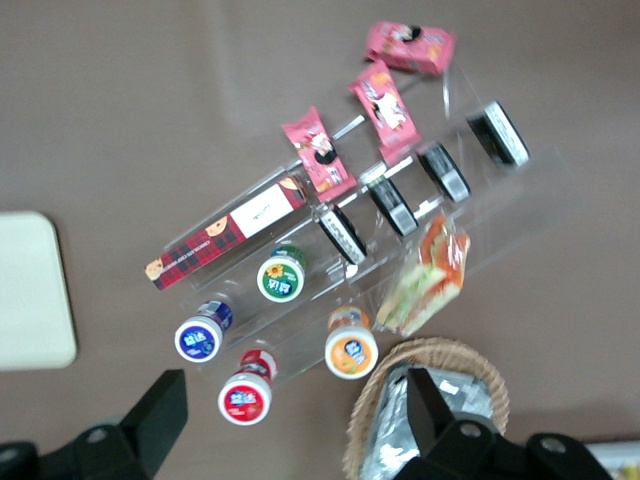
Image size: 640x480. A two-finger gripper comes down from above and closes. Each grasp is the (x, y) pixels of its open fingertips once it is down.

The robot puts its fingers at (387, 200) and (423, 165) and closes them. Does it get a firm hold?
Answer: No

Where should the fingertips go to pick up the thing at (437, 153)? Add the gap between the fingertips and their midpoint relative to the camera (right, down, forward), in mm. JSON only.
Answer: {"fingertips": [[422, 184], [456, 159]], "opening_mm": 51, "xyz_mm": [144, -86, 482]}

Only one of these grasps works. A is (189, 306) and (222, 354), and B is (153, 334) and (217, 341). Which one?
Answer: A

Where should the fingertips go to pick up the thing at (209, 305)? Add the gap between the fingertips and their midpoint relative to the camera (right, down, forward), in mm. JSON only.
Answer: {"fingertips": [[181, 313], [228, 348]], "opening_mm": 76, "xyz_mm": [-155, 118, 500]}

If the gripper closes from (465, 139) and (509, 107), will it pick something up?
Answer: Yes

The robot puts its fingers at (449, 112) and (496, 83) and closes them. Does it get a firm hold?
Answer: No

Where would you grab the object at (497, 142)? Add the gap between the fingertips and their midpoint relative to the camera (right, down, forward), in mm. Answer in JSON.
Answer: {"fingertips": [[474, 161], [526, 127]], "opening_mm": 74, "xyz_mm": [218, -119, 475]}

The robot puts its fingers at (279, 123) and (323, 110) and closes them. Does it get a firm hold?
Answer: No

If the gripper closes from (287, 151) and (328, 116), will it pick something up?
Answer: Yes

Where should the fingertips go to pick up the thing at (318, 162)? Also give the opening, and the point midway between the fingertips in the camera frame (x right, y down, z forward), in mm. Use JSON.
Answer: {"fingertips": [[286, 144], [329, 129]], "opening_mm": 66, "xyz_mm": [-24, -149, 553]}

